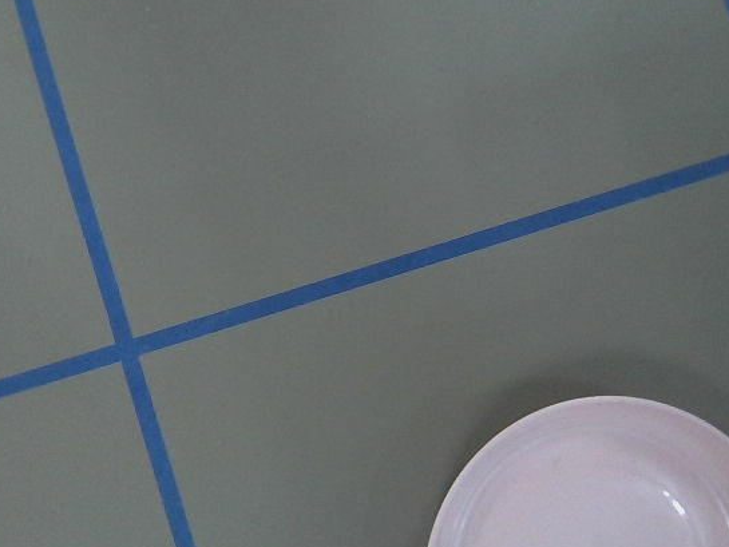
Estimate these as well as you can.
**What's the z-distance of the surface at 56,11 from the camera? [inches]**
roughly 14.1 in

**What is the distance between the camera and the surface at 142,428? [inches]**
roughly 13.4 in

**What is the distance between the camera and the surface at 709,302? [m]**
roughly 0.363 m

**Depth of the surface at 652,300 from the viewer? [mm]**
roughly 361 mm

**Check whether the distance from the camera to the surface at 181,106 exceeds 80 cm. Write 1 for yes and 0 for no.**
0

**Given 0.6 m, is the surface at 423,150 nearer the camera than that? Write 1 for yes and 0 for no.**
1

